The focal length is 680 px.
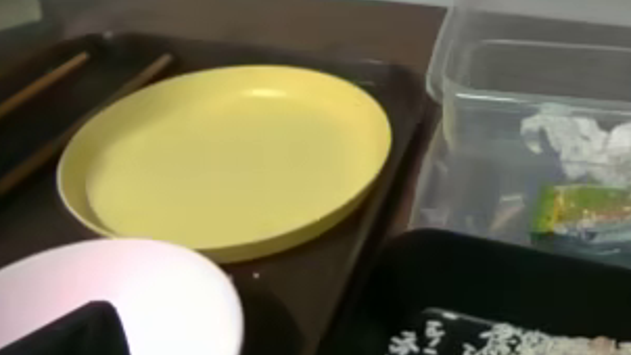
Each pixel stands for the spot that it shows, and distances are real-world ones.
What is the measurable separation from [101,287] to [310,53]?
27.8 cm

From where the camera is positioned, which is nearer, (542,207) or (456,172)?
(542,207)

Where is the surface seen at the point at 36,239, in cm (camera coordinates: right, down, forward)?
(-14.0, 3.0, 38.6)

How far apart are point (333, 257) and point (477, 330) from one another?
0.083 metres

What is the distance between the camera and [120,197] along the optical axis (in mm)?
400

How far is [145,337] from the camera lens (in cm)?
30.0

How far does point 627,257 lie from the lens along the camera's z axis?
12.53 inches

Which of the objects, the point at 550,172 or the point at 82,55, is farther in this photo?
the point at 82,55

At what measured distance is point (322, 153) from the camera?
41.8 centimetres

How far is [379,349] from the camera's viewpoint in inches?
11.65

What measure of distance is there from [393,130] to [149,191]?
0.481 feet

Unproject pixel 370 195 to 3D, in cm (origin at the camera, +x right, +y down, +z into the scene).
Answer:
(3.2, 1.0, 38.0)

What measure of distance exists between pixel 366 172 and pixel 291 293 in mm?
92

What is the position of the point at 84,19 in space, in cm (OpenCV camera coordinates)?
(-19.6, -13.8, 62.4)

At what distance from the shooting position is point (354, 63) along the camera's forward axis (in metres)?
0.496

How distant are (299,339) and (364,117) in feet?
0.538

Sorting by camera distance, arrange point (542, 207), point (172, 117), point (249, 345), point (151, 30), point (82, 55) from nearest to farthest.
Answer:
1. point (249, 345)
2. point (542, 207)
3. point (172, 117)
4. point (82, 55)
5. point (151, 30)

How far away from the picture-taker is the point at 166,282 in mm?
293

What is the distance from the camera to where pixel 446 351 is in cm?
29.4

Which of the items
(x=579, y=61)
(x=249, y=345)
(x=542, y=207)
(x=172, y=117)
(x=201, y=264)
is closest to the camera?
(x=201, y=264)

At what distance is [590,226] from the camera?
324 mm

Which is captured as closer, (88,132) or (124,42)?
(88,132)
